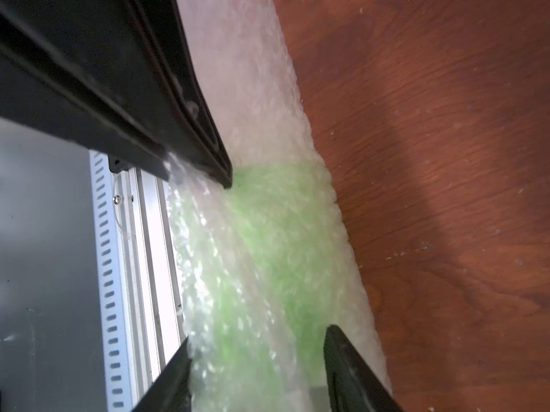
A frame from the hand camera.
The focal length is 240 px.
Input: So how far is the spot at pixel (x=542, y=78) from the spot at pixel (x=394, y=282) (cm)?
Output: About 12.0 cm.
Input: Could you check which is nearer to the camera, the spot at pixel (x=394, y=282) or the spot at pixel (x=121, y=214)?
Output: The spot at pixel (x=394, y=282).
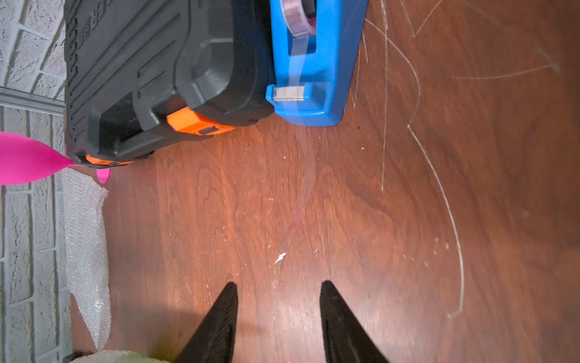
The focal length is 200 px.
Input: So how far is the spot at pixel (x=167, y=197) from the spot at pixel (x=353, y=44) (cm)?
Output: About 28.2 cm.
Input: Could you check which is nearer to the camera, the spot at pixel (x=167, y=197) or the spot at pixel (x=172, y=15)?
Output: The spot at pixel (x=172, y=15).
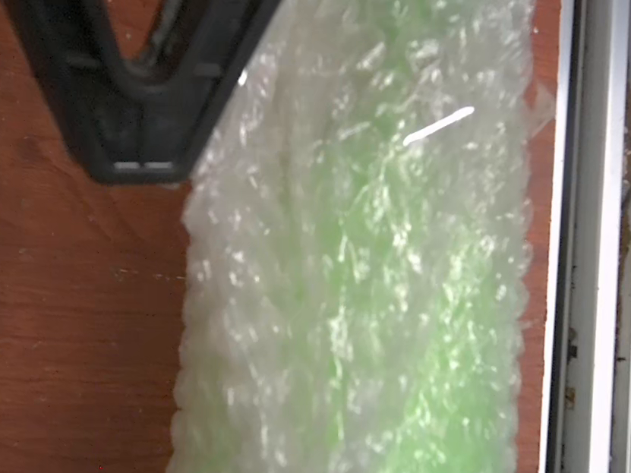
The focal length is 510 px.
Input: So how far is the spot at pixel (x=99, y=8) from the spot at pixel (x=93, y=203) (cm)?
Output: About 12.8 cm.
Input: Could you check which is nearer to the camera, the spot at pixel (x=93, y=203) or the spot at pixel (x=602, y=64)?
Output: The spot at pixel (x=93, y=203).
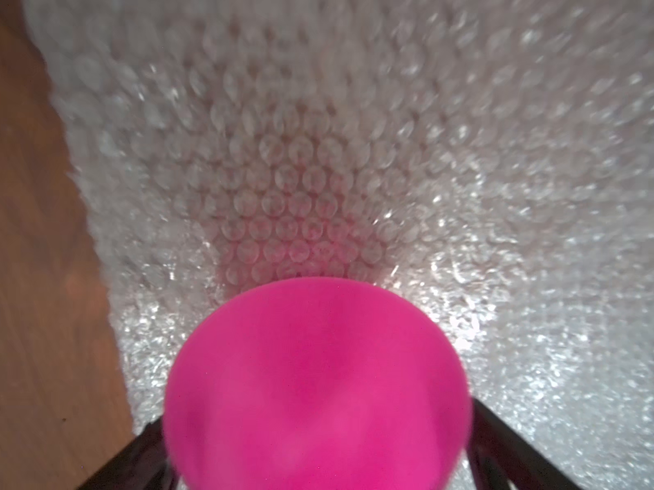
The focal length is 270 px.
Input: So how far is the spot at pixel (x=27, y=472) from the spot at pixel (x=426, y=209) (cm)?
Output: About 25.4 cm.
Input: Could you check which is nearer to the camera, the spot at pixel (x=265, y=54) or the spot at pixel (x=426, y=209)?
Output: The spot at pixel (x=265, y=54).
